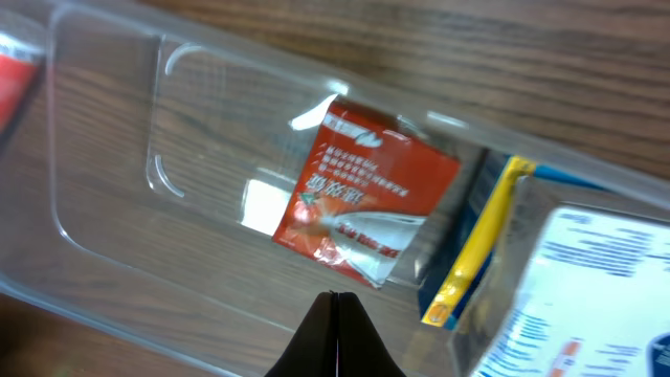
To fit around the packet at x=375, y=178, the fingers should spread 3 inches.
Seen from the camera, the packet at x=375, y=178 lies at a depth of 7 inches.
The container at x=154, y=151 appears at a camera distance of 9 inches.
